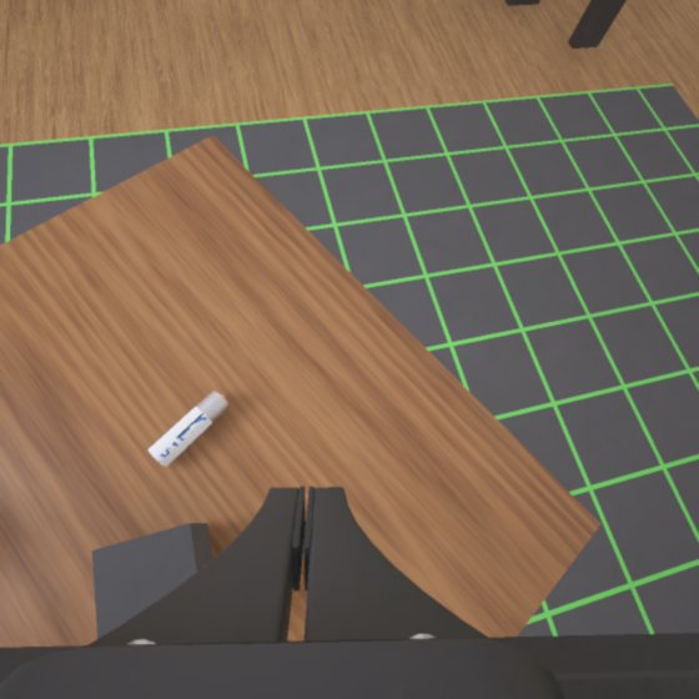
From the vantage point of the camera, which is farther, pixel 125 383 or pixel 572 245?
pixel 572 245

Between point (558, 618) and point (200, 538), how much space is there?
0.681 ft

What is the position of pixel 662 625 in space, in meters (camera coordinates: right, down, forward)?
(0.184, 0.162, 0.254)

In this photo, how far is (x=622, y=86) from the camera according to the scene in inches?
71.21

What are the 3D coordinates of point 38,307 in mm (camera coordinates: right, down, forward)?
(-206, -28, 286)

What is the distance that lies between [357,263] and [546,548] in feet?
0.743

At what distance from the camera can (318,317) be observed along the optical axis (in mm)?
305

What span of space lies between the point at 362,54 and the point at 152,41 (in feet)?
2.599

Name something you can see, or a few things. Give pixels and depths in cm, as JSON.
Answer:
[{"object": "block", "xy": [145, 571], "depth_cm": 19.9}, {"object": "battery", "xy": [189, 428], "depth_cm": 25.4}]

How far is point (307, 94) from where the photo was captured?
1.597 metres

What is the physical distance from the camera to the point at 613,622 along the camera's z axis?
252 mm

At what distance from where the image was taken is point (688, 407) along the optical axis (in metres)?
0.310

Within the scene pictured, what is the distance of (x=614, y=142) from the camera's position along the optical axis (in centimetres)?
40.7

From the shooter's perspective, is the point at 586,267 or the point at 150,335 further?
the point at 586,267

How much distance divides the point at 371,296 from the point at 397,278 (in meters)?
0.026

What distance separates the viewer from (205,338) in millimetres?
290

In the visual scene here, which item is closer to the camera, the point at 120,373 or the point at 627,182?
the point at 120,373

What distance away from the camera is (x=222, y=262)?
31.4 cm
